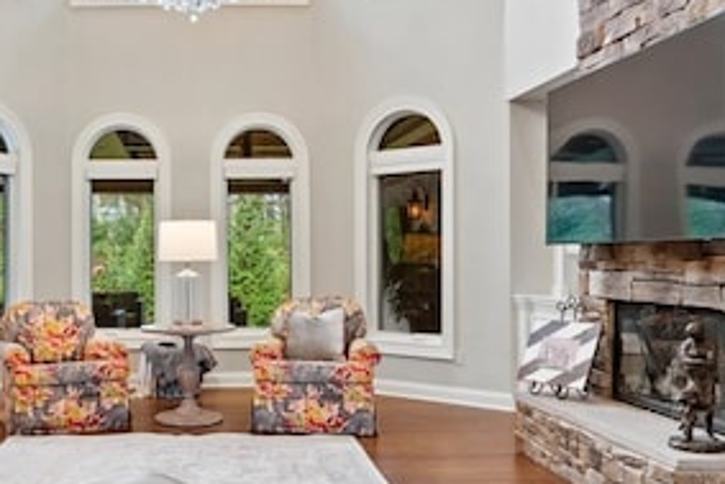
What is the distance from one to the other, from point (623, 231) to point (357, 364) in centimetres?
191

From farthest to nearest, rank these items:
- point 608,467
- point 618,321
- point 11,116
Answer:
point 11,116, point 618,321, point 608,467

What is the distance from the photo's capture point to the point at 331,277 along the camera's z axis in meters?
7.36

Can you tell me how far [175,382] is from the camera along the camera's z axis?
6607 millimetres

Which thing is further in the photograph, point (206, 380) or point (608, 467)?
point (206, 380)

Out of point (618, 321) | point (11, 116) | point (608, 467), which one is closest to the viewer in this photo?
point (608, 467)

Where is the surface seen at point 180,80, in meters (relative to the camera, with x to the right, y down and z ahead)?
(-1.65, -1.46, 7.18)

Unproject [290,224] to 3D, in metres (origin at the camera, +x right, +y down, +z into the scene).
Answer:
(-0.68, -0.16, 7.42)

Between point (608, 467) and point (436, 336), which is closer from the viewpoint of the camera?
point (608, 467)

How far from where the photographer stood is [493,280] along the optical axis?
262 inches

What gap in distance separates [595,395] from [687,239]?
1.36m

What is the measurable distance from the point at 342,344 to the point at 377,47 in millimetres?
2763

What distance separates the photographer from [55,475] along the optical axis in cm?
427

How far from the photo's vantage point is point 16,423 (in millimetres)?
5147

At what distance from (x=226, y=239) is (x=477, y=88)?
2.52 meters

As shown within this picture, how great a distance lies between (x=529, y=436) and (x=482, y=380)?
164 cm

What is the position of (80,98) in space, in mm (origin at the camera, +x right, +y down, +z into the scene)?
(-2543, -1302, 7019)

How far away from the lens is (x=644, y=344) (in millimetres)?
4954

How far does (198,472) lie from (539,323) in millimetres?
2881

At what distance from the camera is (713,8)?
419 cm

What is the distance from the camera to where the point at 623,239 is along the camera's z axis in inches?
181

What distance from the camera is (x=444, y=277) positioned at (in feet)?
22.6

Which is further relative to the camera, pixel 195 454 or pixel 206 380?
pixel 206 380
